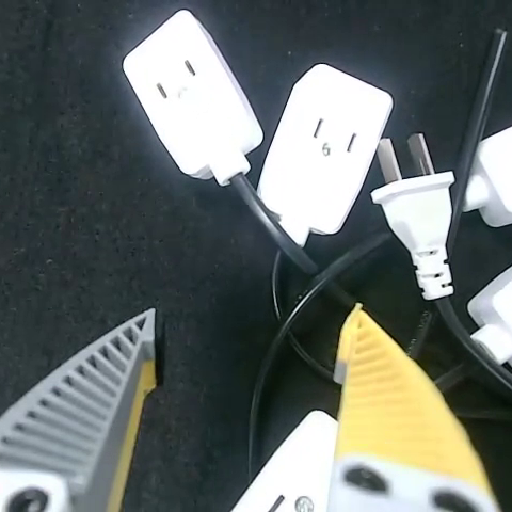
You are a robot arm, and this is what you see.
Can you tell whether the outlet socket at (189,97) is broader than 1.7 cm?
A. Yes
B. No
A.
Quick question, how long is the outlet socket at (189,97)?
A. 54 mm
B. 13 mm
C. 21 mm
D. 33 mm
A.
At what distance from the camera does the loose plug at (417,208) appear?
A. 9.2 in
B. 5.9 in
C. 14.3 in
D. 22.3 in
B.
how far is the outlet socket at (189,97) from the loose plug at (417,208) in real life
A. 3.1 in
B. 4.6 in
A.
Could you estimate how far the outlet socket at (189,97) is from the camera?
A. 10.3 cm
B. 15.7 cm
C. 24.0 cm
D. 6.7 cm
B.
